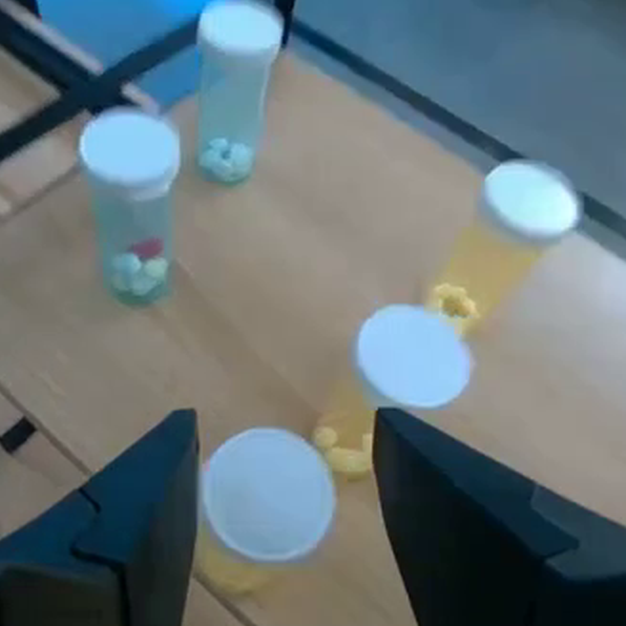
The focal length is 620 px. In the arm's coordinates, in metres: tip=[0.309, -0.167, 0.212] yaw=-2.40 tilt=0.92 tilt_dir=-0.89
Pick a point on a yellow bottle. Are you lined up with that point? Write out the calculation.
Yellow bottle: pixel (268, 499)
Spot straight below the gripper: (283, 466)
Error right in the picture ≈ -0.003 m
Error up in the picture ≈ -0.007 m
Picture right, in the arm's axes = (cos(yaw), sin(yaw)) = (cos(-2.40), sin(-2.40)) = (-0.737, -0.675)
Picture up, in the arm's axes = (-sin(yaw), cos(yaw)) = (0.675, -0.737)
Move = error right × picture right + error up × picture up = -0.003 × (-0.737, -0.675) + (-0.007) × (0.675, -0.737) = (-0.003, 0.007) m
New position = tip + move = (0.309, -0.167) + (-0.003, 0.007) = (0.306, -0.160) m
Distance to move = √((-0.003)² + 0.007²) = 0.008 m
Lined up (within 0.02 m)? 0.008 < 0.02, so yes
